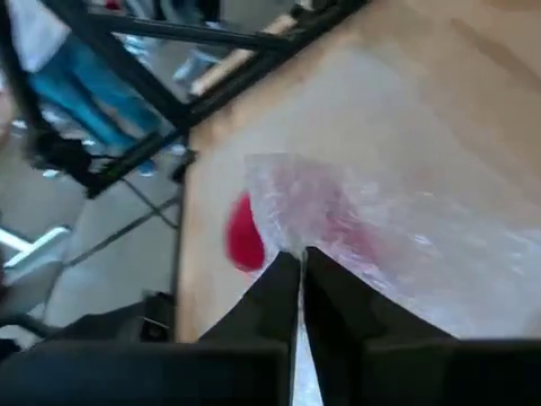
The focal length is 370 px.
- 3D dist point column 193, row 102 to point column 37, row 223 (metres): 2.961
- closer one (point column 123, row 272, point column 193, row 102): point column 193, row 102
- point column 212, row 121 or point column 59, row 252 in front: point column 212, row 121
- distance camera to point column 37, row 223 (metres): 3.008
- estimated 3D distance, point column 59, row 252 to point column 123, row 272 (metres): 1.111
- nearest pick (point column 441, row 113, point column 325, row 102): point column 441, row 113
